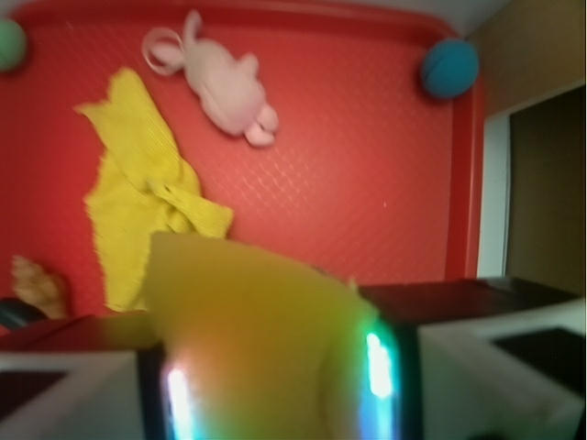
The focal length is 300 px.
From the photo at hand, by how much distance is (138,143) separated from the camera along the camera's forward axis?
196mm

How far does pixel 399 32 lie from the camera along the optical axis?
0.712 feet

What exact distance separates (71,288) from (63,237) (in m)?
0.038

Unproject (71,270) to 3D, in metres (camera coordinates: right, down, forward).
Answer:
(-0.154, 0.035, 0.217)

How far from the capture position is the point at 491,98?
213mm

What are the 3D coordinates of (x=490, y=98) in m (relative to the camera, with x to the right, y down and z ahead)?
(0.157, -0.094, 0.213)

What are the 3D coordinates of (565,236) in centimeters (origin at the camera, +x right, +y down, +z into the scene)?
(19.8, 0.9, 19.1)

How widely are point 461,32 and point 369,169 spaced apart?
5.17 inches

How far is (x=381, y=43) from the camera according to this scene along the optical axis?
223 millimetres

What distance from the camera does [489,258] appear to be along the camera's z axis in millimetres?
238

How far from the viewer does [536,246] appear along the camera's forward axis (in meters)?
0.216

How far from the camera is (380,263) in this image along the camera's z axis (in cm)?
23.2

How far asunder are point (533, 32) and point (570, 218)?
0.409 feet

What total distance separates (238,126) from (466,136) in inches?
6.74

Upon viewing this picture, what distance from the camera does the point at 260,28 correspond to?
0.217 m

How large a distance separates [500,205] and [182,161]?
0.248 metres

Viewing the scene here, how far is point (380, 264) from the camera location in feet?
0.761

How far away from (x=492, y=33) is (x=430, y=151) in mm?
95
